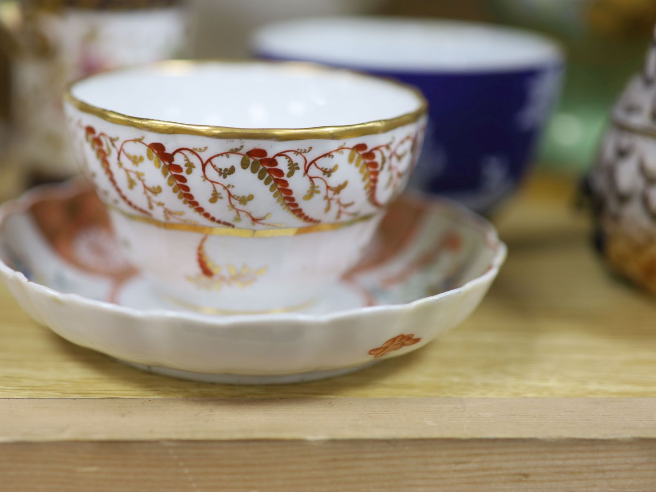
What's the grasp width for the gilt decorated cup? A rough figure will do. 8 centimeters
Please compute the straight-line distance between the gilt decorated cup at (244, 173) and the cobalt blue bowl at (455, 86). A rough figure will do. 10 centimeters
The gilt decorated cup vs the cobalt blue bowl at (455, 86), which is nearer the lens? The gilt decorated cup
